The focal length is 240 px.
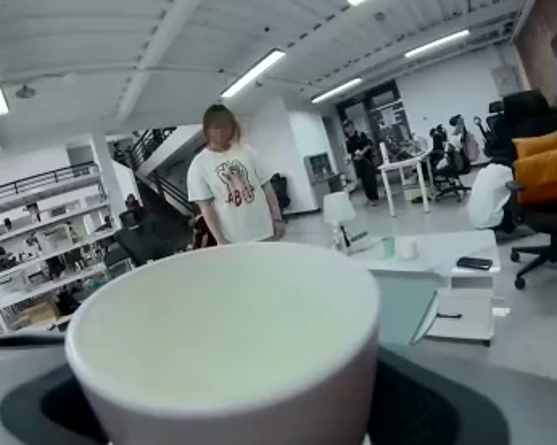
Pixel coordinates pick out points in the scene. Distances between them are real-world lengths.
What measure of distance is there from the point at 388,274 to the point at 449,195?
4.032 metres

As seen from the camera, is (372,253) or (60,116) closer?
(372,253)

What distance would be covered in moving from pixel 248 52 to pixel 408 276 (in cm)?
380.7

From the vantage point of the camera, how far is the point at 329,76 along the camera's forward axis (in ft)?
17.124

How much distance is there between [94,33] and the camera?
159.6cm

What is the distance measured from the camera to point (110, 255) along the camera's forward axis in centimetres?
257.5

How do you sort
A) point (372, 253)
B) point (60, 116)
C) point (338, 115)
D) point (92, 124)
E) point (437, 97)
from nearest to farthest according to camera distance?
point (372, 253), point (60, 116), point (92, 124), point (437, 97), point (338, 115)

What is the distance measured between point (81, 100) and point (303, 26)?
3.336 meters

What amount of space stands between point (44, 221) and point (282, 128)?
16.241 feet

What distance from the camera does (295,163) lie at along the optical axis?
5.606 metres

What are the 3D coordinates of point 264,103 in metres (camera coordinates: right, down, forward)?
(-0.264, -2.822, 5.473)

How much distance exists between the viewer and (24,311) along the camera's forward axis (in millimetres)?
2052

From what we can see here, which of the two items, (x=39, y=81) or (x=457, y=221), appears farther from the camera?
(x=457, y=221)

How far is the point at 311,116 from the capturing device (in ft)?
18.842

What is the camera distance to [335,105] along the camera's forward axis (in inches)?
239.66

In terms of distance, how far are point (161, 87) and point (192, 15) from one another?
60.32 inches

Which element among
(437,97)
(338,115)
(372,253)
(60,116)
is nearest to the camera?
(372,253)

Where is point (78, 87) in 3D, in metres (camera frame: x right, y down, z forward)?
(-2.498, -1.774, 2.232)

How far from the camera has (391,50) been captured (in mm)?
4195

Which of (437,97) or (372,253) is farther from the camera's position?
(437,97)

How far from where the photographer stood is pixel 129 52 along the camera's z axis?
2.144 meters

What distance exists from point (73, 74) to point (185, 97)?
2364 millimetres

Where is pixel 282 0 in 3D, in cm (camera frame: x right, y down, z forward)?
(14.6, -254.4, 225.7)
